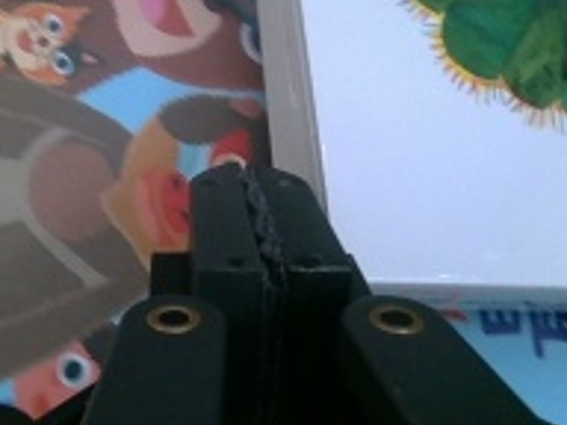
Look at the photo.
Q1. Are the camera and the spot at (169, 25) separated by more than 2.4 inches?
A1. yes

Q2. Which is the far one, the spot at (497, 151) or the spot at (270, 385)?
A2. the spot at (497, 151)

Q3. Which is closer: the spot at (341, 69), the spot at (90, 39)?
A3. the spot at (341, 69)

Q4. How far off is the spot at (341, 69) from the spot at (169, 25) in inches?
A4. approx. 1.8 inches

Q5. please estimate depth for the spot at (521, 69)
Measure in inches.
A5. approx. 4.4 inches

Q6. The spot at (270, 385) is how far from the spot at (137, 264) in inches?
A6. approx. 1.5 inches

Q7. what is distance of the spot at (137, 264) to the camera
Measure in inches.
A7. approx. 4.2 inches

